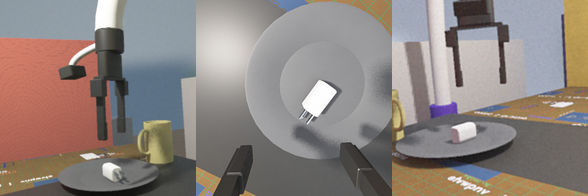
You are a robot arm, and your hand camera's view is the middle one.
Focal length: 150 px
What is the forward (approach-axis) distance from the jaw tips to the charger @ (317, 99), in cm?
7
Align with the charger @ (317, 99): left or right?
right
